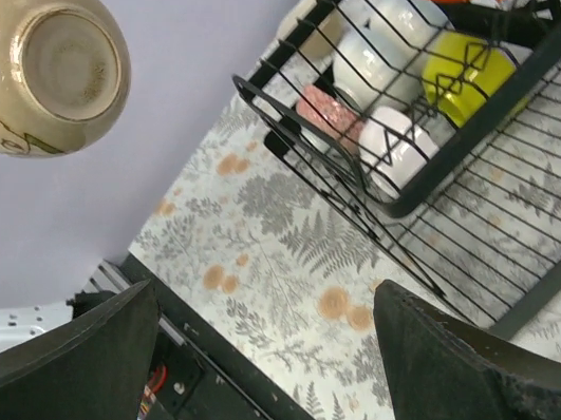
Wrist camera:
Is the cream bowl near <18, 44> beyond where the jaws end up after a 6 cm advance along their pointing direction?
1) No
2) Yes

2

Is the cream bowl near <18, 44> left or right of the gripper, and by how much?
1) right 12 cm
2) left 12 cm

2

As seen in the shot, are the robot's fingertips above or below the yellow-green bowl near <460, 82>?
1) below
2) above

1

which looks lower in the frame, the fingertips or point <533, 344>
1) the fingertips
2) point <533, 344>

2

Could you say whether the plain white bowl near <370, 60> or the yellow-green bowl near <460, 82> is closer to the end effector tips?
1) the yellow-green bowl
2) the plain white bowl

1

